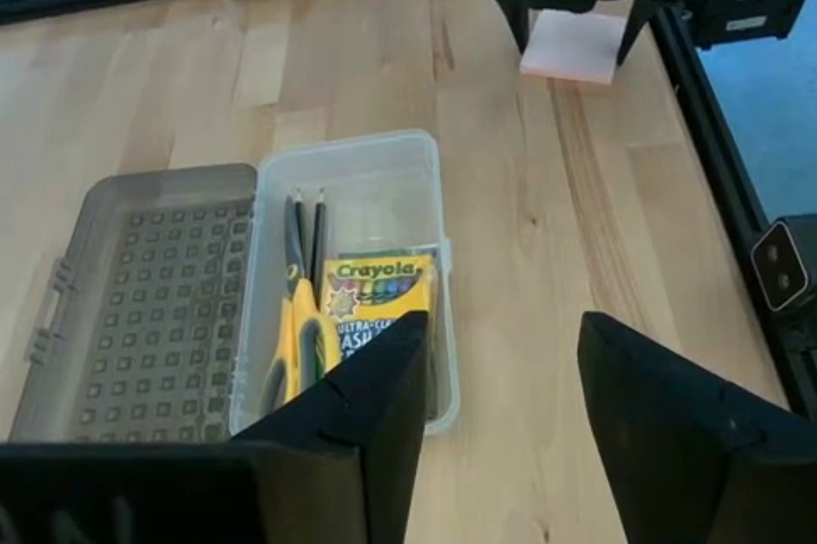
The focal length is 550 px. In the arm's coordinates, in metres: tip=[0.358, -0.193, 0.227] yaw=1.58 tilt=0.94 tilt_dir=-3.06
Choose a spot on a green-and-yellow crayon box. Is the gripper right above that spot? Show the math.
Green-and-yellow crayon box: at (376, 300)
Going straight down, the gripper lands at: (516, 519)
Error right in the picture ≈ -0.078 m
Error up in the picture ≈ 0.117 m
Picture right, in the arm's axes = (cos(yaw), sin(yaw)) = (cos(1.58), sin(1.58)) = (-0.009, 1.000)
Picture up, in the arm's axes = (-sin(yaw), cos(yaw)) = (-1.000, -0.009)
Move = error right × picture right + error up × picture up = -0.078 × (-0.009, 1.000) + 0.117 × (-1.000, -0.009) = (-0.116, -0.079) m
New position = tip + move = (0.358, -0.193) + (-0.116, -0.079) = (0.242, -0.272) m
Distance to move = √((-0.116)² + (-0.079)²) = 0.140 m
Lined up (within 0.02 m)? 0.140 ≥ 0.02, so no
